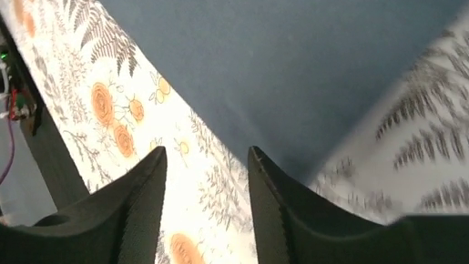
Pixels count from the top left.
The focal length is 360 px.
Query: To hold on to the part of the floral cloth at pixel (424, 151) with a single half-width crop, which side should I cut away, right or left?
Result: left
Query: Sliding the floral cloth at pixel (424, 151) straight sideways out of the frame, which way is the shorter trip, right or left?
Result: right
